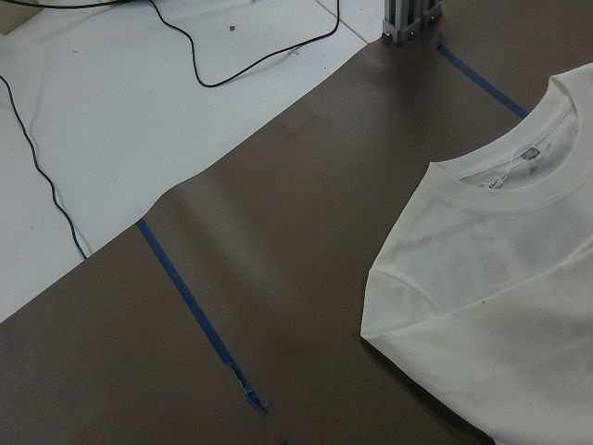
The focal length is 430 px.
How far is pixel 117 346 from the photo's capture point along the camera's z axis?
44.8cm

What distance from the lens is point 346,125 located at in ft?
1.611

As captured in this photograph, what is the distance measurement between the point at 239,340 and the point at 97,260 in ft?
0.636

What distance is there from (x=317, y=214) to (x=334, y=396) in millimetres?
180

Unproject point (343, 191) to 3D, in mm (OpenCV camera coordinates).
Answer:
(50, -36, 463)

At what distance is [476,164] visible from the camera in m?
0.445

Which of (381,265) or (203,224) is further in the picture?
(203,224)

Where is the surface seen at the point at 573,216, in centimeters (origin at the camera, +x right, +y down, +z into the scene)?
(26.2, -0.8, 40.8)

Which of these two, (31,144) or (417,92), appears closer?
(417,92)

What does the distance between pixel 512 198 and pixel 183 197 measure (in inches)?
13.79

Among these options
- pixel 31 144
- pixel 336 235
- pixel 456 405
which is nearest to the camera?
pixel 456 405

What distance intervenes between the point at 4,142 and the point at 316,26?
555 millimetres

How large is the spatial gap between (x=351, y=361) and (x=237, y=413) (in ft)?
0.384

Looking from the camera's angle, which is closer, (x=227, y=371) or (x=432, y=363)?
(x=432, y=363)

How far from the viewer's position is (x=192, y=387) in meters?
0.418

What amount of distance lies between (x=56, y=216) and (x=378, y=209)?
490 millimetres

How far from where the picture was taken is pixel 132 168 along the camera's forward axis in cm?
65.6

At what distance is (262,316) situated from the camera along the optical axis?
43.1 centimetres

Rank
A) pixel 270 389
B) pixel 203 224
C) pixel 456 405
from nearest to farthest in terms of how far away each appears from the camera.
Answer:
pixel 456 405 → pixel 270 389 → pixel 203 224

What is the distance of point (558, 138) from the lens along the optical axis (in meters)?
0.437

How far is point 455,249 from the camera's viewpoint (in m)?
0.418

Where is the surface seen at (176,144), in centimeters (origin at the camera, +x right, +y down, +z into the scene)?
(-18.3, -12.3, 65.6)

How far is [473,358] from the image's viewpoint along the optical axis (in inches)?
14.99
